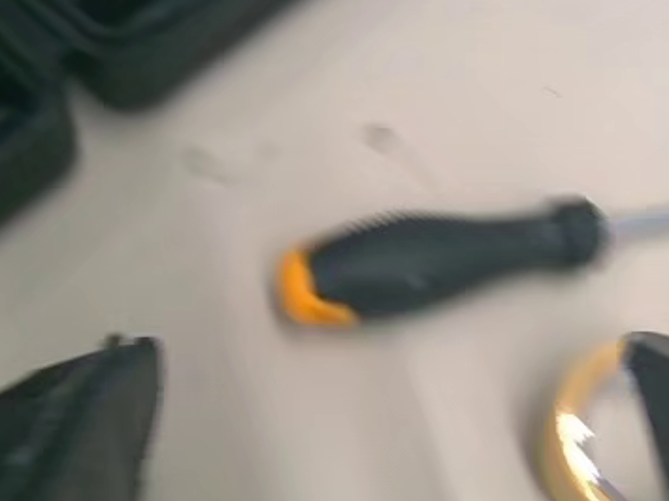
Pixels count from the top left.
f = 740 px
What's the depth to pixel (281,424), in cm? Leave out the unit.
18.0

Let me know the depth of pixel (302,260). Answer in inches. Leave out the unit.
7.2

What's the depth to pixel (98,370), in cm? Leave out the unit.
8.3

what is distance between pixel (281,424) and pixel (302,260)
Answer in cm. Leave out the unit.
4.0

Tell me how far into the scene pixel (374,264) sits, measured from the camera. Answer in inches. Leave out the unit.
7.1

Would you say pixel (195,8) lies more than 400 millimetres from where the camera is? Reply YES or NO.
NO.

